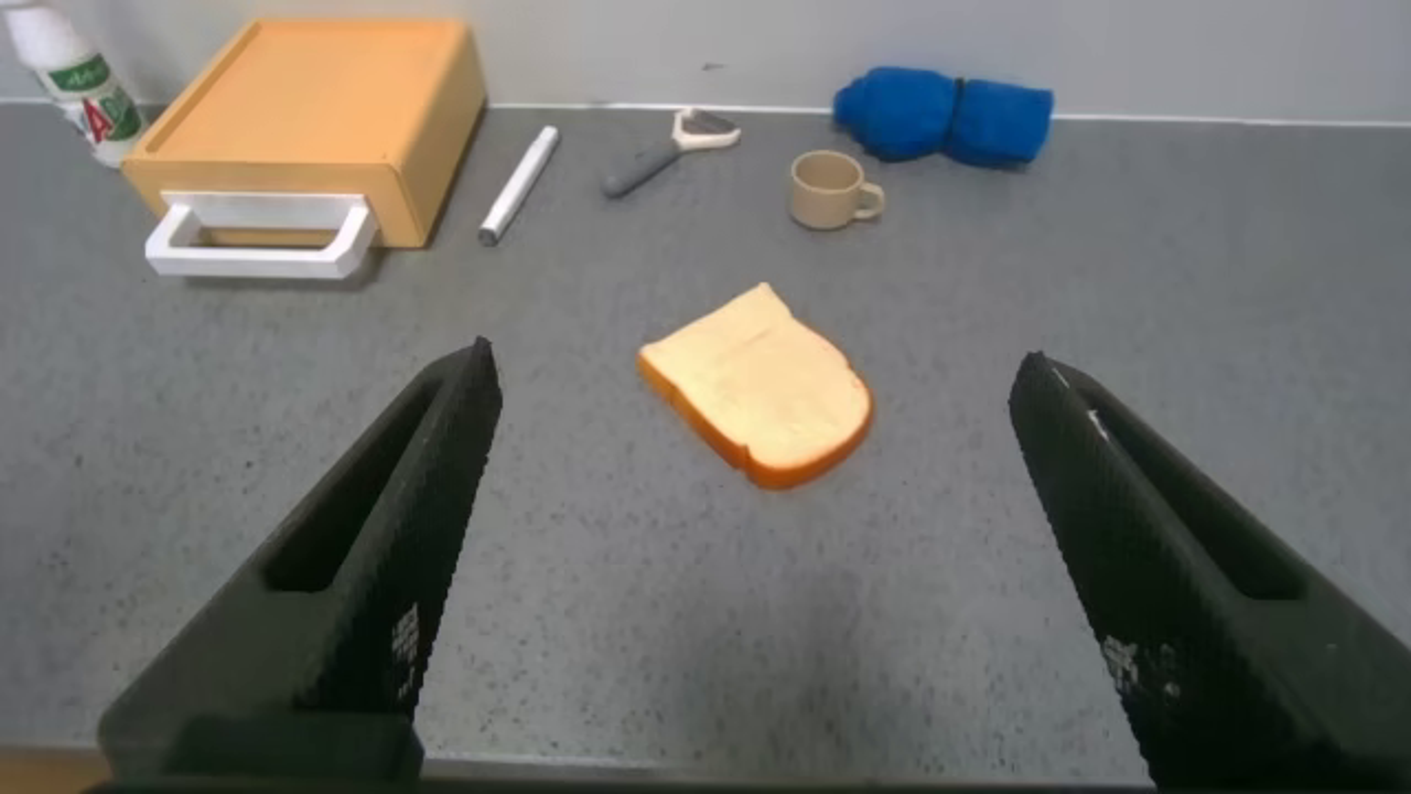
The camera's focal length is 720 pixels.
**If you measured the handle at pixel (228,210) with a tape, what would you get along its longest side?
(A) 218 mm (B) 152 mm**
B

